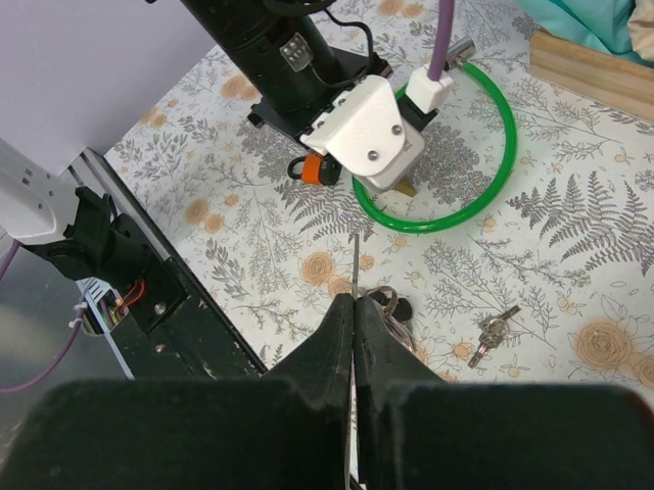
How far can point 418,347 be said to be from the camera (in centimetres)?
41.8

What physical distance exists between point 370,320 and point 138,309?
52.4cm

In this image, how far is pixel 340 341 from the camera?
100mm

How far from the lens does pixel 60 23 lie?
2.196 feet

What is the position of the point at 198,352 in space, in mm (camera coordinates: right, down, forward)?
(-146, 124, 516)

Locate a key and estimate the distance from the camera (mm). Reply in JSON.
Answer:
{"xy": [354, 260], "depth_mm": 486}

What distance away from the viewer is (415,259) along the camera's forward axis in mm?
457

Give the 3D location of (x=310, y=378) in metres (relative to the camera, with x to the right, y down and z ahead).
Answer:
(-0.003, 0.024, 0.079)

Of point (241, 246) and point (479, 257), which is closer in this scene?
point (479, 257)

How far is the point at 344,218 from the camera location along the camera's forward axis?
0.514 metres

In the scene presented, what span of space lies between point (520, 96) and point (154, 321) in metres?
0.508

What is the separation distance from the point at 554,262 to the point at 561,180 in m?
0.090

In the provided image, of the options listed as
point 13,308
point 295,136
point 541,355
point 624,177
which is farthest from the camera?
point 13,308

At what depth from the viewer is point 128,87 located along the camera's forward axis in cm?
77.8

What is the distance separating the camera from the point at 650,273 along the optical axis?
1.188ft

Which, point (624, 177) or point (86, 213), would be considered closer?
point (624, 177)

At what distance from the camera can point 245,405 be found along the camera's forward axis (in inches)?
1.30

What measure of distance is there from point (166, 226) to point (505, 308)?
0.458 metres
